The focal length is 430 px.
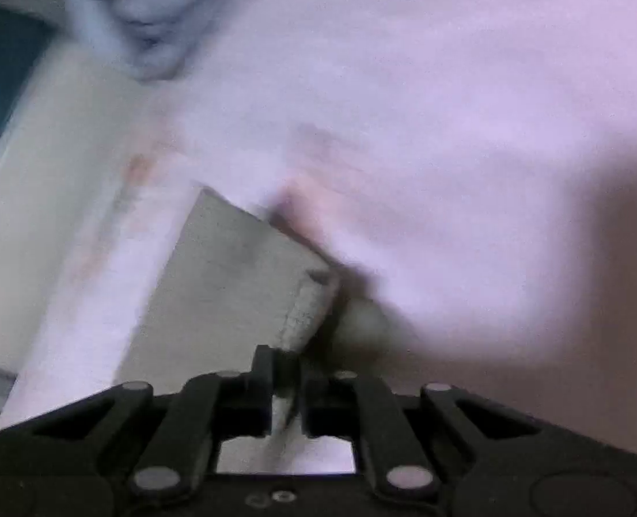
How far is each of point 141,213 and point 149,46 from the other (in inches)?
15.62

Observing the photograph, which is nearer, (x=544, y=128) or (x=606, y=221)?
(x=606, y=221)

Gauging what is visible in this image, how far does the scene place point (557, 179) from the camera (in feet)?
0.419

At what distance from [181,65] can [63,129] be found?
1.084 m

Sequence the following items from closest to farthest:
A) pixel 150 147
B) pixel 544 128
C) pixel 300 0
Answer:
pixel 544 128 < pixel 300 0 < pixel 150 147

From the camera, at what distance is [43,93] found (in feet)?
4.658

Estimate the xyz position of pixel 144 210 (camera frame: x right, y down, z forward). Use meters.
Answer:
(-0.236, -0.066, 0.546)

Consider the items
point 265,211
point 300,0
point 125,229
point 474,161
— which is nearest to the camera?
point 474,161

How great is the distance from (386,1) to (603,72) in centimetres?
20.0

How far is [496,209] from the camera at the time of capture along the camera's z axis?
144 millimetres

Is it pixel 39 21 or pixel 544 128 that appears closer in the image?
pixel 544 128

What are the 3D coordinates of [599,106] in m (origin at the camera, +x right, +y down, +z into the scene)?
(0.102, -0.054, 0.122)

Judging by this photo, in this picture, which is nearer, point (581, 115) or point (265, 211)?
point (581, 115)

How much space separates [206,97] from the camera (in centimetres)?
55.4

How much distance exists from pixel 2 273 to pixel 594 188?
205.9 cm

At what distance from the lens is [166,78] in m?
0.795

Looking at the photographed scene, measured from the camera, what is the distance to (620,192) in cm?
10.8

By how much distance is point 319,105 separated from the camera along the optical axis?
0.911 ft

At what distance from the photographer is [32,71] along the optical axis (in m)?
1.379

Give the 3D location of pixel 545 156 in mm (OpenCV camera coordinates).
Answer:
(82, -36, 134)

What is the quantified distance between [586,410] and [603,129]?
9.2 cm

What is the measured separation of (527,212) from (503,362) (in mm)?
51

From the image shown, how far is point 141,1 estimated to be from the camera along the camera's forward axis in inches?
25.95
